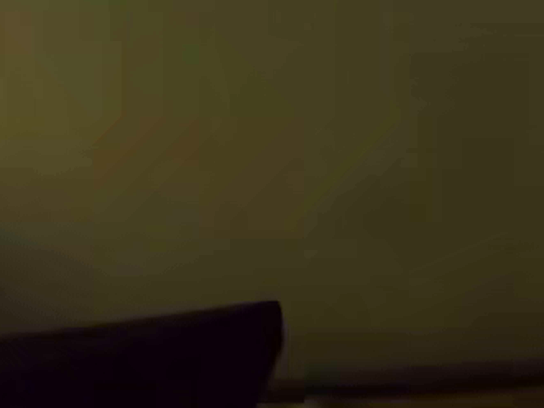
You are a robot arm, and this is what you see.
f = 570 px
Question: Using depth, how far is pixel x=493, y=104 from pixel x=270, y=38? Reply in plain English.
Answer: The real-world distance between pixel x=493, y=104 and pixel x=270, y=38 is approximately 4.9in.

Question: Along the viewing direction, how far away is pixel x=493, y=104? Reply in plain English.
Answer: The distance between the lens and pixel x=493, y=104 is 11.0in.

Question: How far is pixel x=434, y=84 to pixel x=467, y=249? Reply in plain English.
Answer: The vector from pixel x=434, y=84 to pixel x=467, y=249 has a length of 4.5in.

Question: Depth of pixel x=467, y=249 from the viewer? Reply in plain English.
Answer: The photo places pixel x=467, y=249 at a depth of 13.3in.

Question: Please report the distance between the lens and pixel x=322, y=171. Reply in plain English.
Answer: The distance from the camera to pixel x=322, y=171 is 12.9in.

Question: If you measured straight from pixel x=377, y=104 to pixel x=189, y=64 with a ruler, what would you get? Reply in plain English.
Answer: A straight line from pixel x=377, y=104 to pixel x=189, y=64 would be 4.2in long.

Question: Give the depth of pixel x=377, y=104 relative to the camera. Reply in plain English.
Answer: The scene depth at pixel x=377, y=104 is 11.6in.

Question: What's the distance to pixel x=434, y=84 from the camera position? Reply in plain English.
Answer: Looking through the camera, pixel x=434, y=84 is about 11.1in away.

